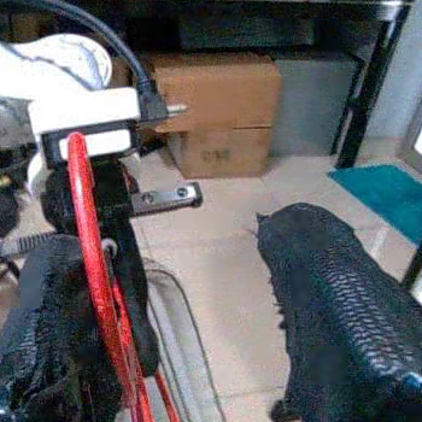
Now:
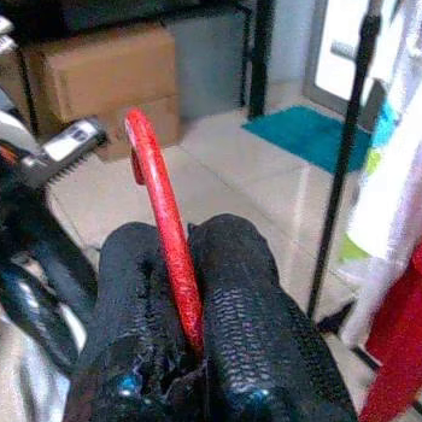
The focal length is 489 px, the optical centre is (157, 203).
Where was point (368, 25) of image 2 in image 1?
out of view
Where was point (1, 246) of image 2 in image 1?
moved
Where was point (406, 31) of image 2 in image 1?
out of view
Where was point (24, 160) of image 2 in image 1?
moved
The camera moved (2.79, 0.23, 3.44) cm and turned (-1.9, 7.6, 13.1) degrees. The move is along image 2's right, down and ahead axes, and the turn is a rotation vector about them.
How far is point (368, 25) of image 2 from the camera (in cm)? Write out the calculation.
Match in image 1: out of view, so can't triangulate
Depth ≈ 71.4 cm
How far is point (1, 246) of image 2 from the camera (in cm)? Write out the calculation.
Match in image 1: it moved, so can't triangulate
Depth ≈ 19.8 cm
